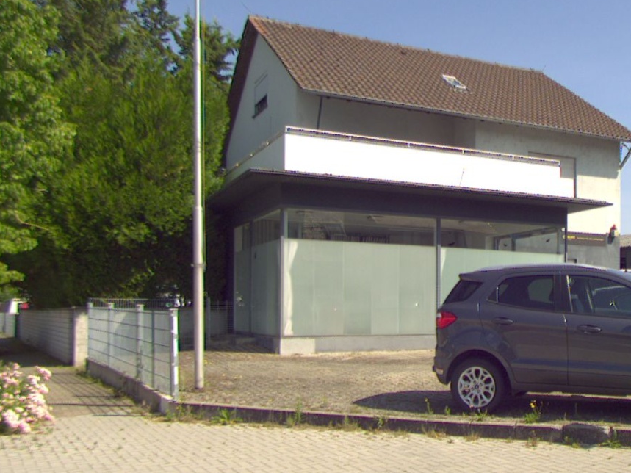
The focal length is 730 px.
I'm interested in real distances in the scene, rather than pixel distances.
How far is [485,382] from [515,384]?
1.06 ft

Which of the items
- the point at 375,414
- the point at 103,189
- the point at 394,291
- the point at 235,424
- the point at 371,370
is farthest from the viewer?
the point at 103,189

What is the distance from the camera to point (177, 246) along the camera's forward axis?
19524 mm

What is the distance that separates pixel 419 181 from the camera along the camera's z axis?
16.1 m

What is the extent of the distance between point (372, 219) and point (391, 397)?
1056 cm

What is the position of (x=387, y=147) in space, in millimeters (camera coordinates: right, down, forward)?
(1672, -1933, 16764)

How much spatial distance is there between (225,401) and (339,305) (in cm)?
686

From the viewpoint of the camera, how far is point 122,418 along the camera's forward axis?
379 inches

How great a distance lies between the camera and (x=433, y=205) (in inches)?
665

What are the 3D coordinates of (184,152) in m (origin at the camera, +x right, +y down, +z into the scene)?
(-3.24, -2.02, 19.53)

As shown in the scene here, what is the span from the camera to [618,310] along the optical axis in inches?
333

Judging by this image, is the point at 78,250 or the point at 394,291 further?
the point at 78,250

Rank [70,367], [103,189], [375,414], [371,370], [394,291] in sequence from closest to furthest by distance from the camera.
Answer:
1. [375,414]
2. [371,370]
3. [394,291]
4. [103,189]
5. [70,367]

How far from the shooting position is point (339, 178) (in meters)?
15.3

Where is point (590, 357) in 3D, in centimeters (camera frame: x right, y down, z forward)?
(287, 121, 725)

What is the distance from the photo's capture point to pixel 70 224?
18.2 meters

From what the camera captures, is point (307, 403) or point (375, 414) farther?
point (307, 403)

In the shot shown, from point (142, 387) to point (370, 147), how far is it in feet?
25.8

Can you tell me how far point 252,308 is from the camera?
20524 mm

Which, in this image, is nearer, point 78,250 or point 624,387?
point 624,387

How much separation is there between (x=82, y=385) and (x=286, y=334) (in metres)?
3.97

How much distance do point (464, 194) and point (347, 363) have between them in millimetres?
5492

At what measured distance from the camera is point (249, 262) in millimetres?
20056
